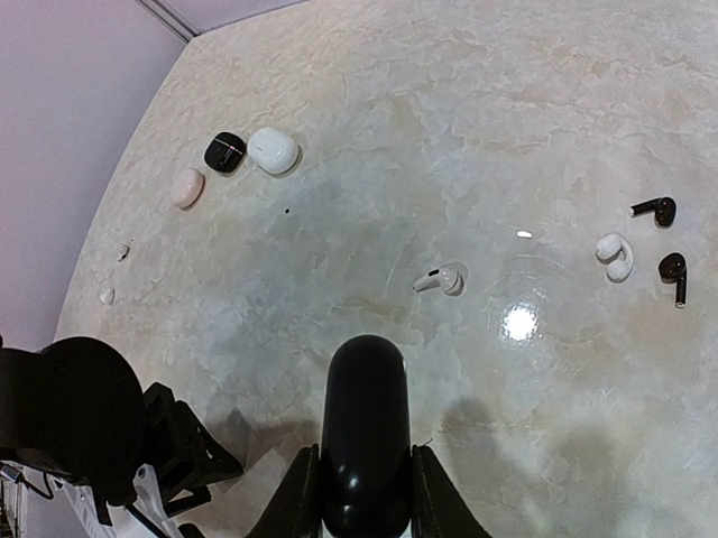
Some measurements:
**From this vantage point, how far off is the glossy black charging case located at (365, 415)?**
Roughly 8.9 cm.

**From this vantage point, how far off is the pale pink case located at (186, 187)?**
Roughly 40.2 cm.

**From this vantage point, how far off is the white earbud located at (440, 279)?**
Roughly 24.0 cm.

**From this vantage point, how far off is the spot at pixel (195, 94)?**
Roughly 51.4 cm.

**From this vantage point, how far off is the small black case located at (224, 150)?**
Roughly 38.1 cm.

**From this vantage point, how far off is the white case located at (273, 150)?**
Roughly 33.8 cm.

